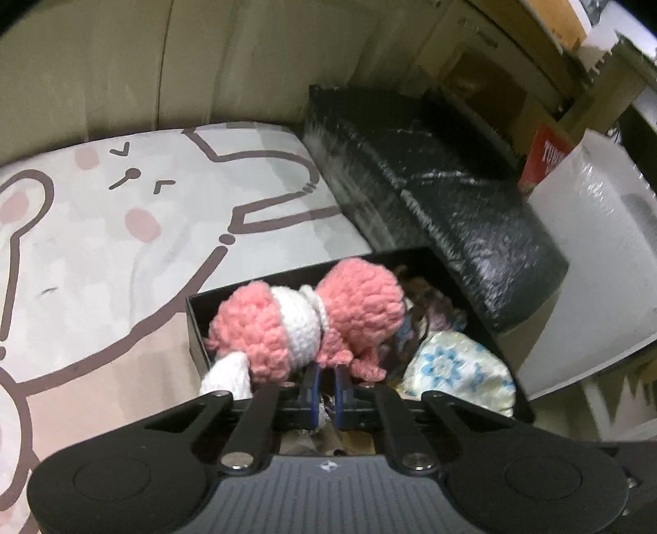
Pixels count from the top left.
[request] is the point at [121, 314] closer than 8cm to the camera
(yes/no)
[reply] no
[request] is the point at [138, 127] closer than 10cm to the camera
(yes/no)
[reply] no
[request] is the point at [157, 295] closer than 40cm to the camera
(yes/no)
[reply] yes
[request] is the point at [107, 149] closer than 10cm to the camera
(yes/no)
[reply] no
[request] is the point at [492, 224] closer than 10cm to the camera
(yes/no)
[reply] no
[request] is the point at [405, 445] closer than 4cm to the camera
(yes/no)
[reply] no
